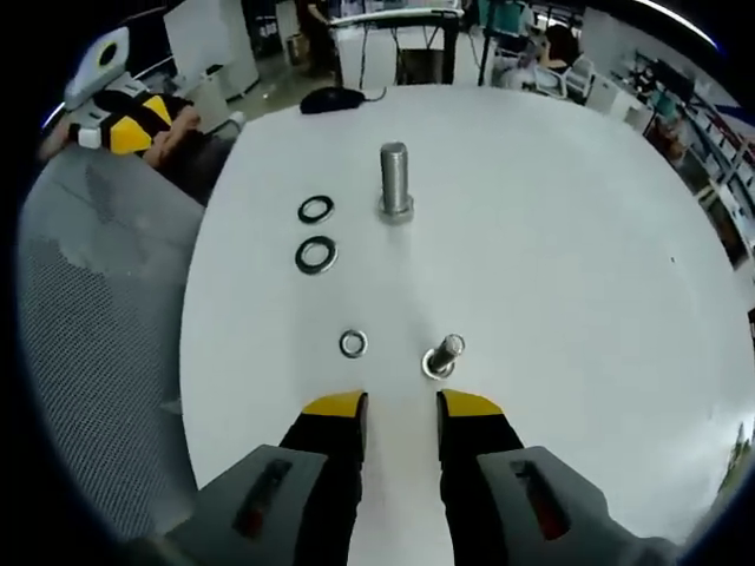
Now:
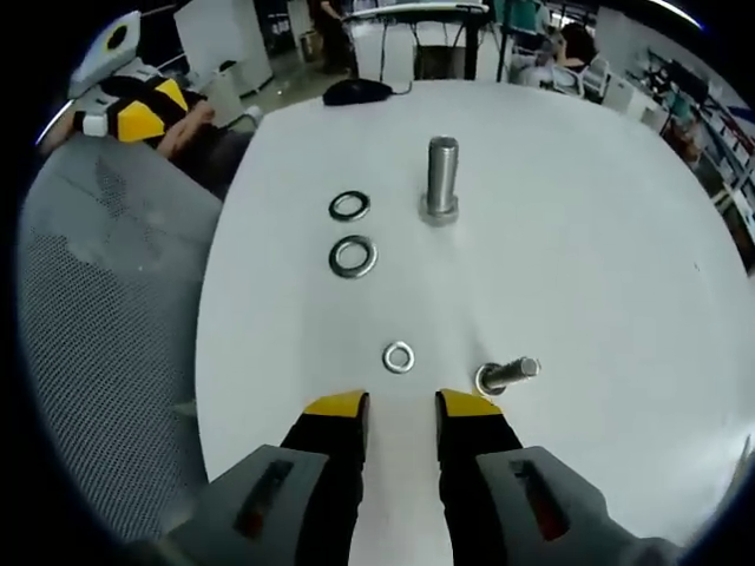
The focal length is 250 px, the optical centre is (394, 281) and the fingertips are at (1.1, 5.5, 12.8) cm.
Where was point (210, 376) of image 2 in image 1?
[193, 373]
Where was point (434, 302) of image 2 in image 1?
[387, 293]
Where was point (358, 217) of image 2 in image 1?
[322, 219]
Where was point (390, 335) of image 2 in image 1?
[346, 324]
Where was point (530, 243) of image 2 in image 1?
[485, 238]
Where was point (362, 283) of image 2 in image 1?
[323, 278]
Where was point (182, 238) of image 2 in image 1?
[167, 243]
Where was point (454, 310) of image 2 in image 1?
[406, 301]
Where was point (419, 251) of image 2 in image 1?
[376, 248]
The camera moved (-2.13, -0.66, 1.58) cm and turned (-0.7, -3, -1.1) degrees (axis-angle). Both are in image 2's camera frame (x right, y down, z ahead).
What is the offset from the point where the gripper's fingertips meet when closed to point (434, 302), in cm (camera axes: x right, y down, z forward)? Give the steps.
In image 1: (387, 293)
Lens distortion: small
Corrected for the turn = (387, 293) rotated by (0.7, 3, 1.1) degrees = (400, 290)
Disparity in x = 400 - 434 = -34 px
Pixels from centre = 400 - 394 = 6 px
Depth = (focal length · move right - pixels from centre · move ahead) / disparity = (250 · (-2.13) - 6 · 1.58) / (-34) = (-532.5 - 9.48) / (-34) = -541.98 / (-34) = 15.9 cm
Right of the camera = (x - centre x) · depth / focal length = (434 - 394) · 15.9 / 250 = 2.5 cm
Down from the camera = (y - centre y) · depth / focal length = (302 - 281) · 15.9 / 250 = 1.3 cm
Offset = (right, down, depth) - fingertips = (2.5, 1.3, 15.9) - (1.1, 5.5, 12.8) = (1.4, -4.2, 3.1) cm
Would the fingertips close on that exact spot? no
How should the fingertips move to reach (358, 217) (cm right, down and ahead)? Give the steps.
In image 1: (322, 219)
Lens distortion: too large to triangulate
Depth by eye ≈ 19.7 cm
Right of the camera ≈ -2.9 cm
Down from the camera ≈ -5.2 cm
Offset = (right, down, depth) - fingertips = (-2.9, -5.2, 19.7) - (1.1, 5.5, 12.8) = (-4.0, -10.7, 6.9) cm
Would the fingertips close on that exact spot? no
